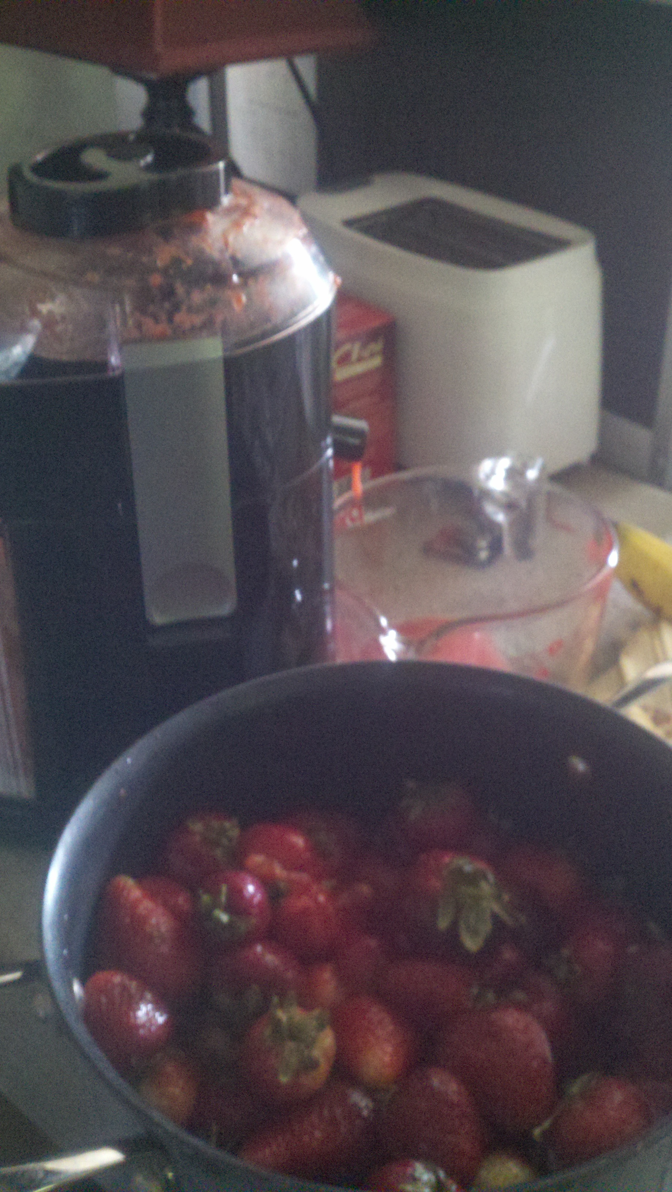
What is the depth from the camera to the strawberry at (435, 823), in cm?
56.0
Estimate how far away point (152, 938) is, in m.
0.477
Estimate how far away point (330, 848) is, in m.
0.521
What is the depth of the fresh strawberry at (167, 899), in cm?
49.7
